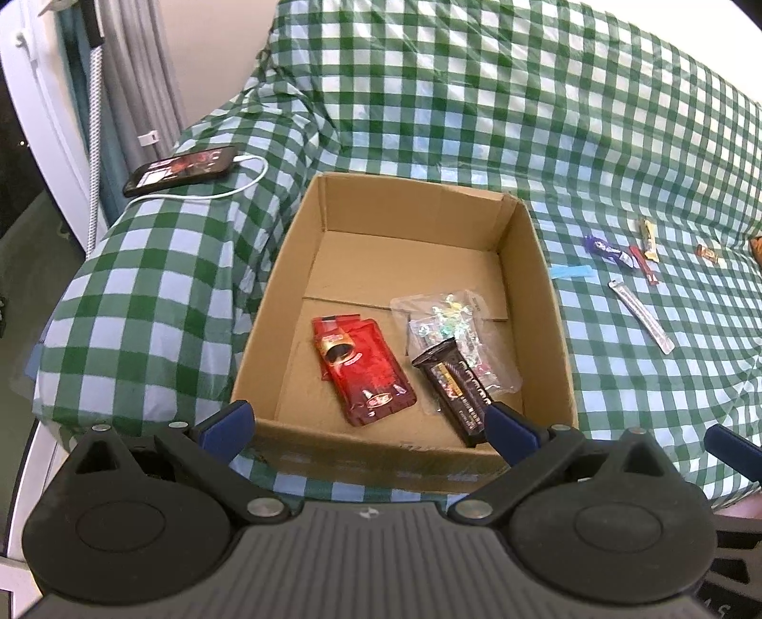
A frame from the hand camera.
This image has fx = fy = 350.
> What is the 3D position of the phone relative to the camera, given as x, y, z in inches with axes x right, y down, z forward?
-9.4, -7.7, 15.3
